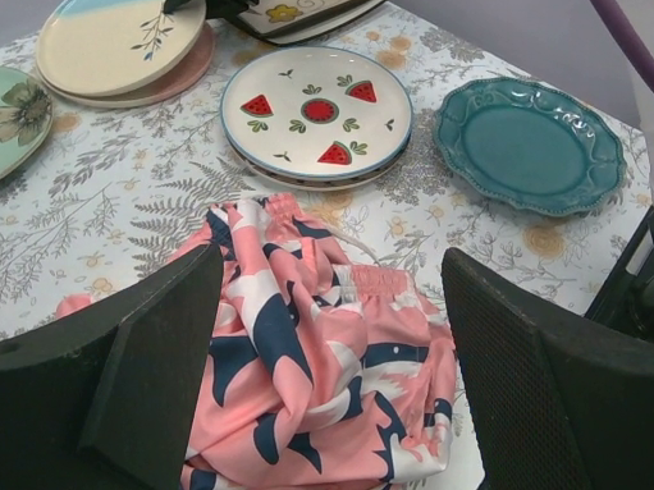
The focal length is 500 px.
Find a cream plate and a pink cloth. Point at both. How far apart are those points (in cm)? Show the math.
Cream plate: at (307, 113), depth ~ 54.9 cm
Pink cloth: at (327, 397), depth ~ 29.4 cm
Difference in the image plane ~ 21.1 cm
Depth difference = 54.9 - 29.4 = 25.5 cm
Distance = sqrt(difference in the image plane**2 + depth difference**2) = sqrt(21.1**2 + 25.5**2) = 33.1 cm
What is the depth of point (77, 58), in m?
0.589
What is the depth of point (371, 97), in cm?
56.9
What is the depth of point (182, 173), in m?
0.507
